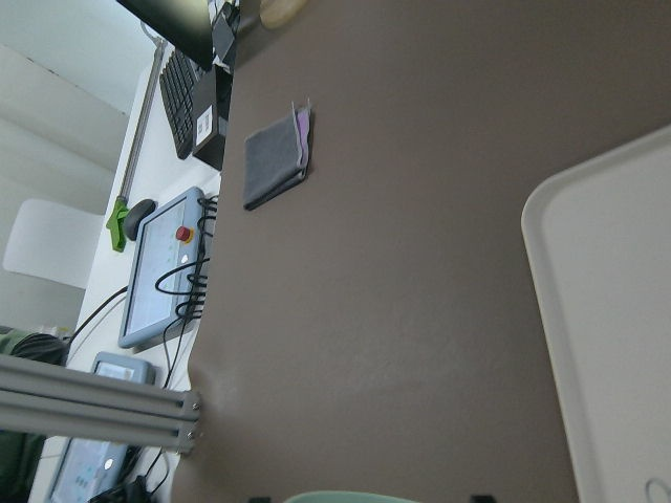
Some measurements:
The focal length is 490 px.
Which is the more faraway one, point (79,51) or point (157,355)?
point (79,51)
Which is more close to camera, point (412,71) or point (339,413)?
point (339,413)
Along the viewing direction, how far away is point (511,319) (m)?
0.389
Which sits in front relative to the camera, point (278,28) or point (168,171)?
point (278,28)
Measure the straight-line distance from point (278,28) to point (339,413). In m, please.
0.672
